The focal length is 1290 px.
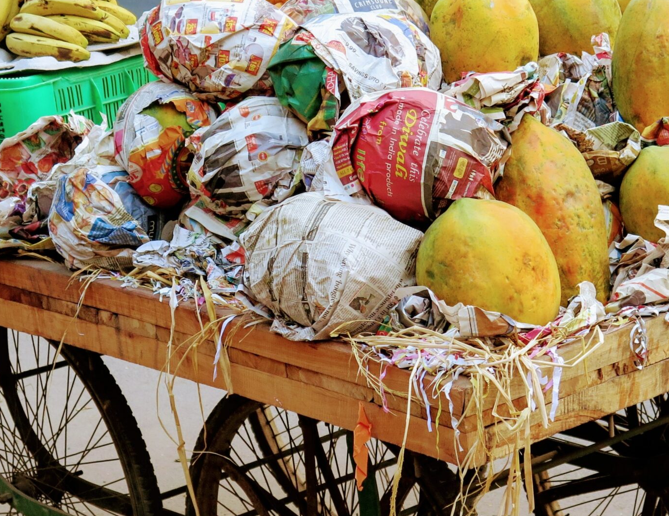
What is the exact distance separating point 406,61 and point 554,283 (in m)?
0.55

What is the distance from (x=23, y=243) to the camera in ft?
8.25

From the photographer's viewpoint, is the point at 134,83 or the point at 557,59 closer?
the point at 557,59

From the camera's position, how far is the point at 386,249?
1.98 m

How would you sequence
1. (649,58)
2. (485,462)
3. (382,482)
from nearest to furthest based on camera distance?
(485,462) < (649,58) < (382,482)

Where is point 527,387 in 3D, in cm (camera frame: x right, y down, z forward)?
(26, 18, 175)

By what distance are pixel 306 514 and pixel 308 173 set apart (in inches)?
26.1

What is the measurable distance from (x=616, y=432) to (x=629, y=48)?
2.57ft

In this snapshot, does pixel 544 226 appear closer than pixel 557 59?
Yes

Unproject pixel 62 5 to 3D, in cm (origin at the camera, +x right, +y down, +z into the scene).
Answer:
(-66, -61, 314)

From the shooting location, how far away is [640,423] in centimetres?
291

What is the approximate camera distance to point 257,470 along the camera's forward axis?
3.80 m

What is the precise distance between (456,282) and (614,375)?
0.27 metres

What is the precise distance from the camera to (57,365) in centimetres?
288

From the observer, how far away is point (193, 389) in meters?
4.37

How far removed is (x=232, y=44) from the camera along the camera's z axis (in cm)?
245

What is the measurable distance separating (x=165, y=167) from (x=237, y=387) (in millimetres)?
499

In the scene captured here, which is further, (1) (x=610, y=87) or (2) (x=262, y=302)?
(1) (x=610, y=87)

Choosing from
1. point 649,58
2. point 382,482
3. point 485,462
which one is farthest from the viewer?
point 382,482

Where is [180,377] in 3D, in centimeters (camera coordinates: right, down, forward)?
(-26, 21, 225)

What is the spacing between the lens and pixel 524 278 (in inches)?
74.6

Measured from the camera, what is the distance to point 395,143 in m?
2.04

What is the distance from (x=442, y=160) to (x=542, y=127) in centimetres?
25
